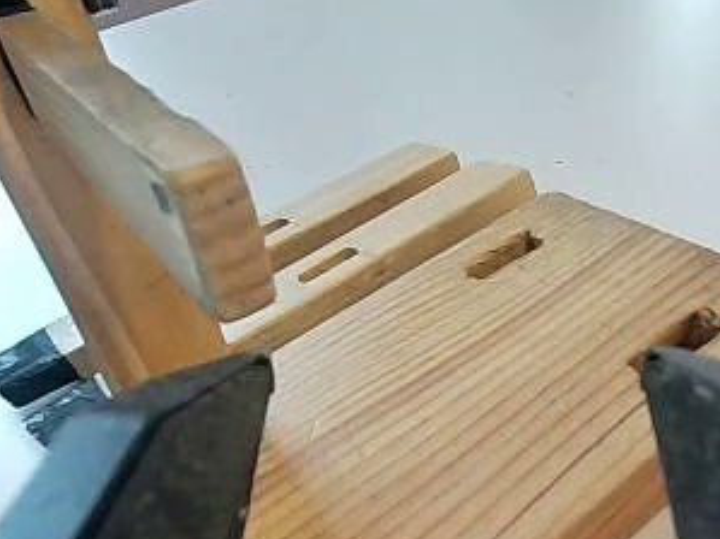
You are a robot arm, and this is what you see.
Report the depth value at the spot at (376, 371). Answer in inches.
It's 9.6 inches away.

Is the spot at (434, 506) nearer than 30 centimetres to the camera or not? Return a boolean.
true

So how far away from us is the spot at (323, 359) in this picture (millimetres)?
I'd estimate 258 millimetres.

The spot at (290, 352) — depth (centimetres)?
I'd estimate 26.8 centimetres.

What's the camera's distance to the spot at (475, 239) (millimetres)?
Estimated at 294 millimetres.

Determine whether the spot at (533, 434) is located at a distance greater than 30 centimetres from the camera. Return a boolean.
false

